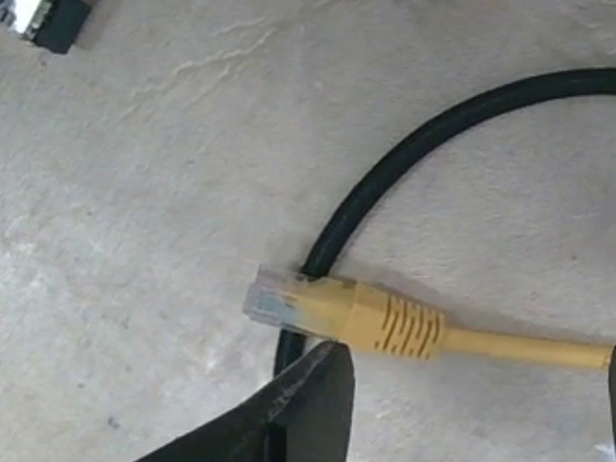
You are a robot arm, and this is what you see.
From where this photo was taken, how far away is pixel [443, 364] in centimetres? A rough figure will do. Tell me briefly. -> About 19 centimeters.
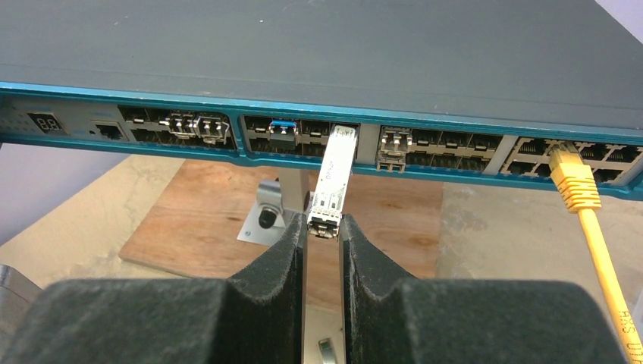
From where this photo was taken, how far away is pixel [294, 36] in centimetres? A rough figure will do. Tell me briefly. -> About 20 centimeters.
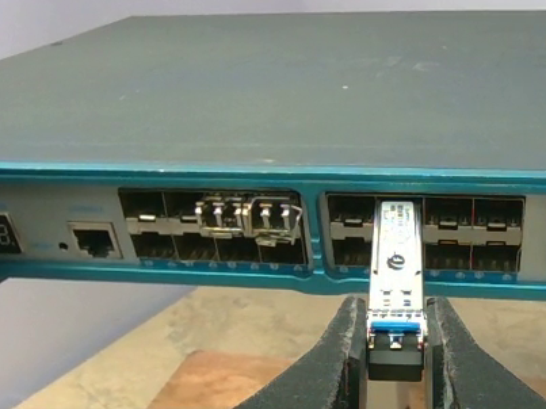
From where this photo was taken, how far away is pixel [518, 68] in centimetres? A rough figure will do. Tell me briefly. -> About 25 centimeters.
